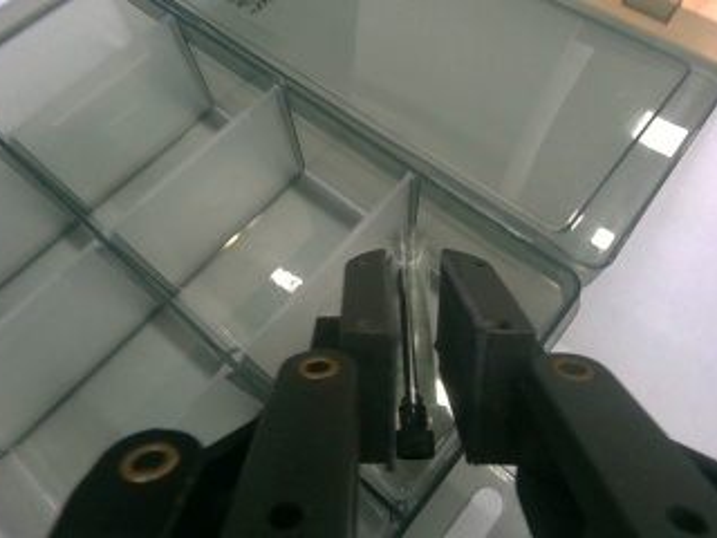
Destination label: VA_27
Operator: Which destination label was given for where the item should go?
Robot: VA_27
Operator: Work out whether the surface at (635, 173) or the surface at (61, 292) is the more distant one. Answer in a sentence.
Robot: Out of the surface at (635, 173) and the surface at (61, 292), the one further from the camera is the surface at (635, 173).
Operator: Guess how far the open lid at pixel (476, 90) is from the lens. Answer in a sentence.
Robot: The distance between the lens and the open lid at pixel (476, 90) is 183 mm.
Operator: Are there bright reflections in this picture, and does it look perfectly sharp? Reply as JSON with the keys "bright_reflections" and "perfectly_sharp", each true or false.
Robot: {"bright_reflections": true, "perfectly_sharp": false}
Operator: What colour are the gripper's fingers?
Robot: The gripper's fingers are black.
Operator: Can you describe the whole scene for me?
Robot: A black gripper reaches down over a clear plastic box that is split into compartments by thin dividers. The box's transparent lid is folded open, and a pale surface shows to the right. The compartments in view look mostly empty, and there is a thin dark metallic piece between the gripper's fingers.
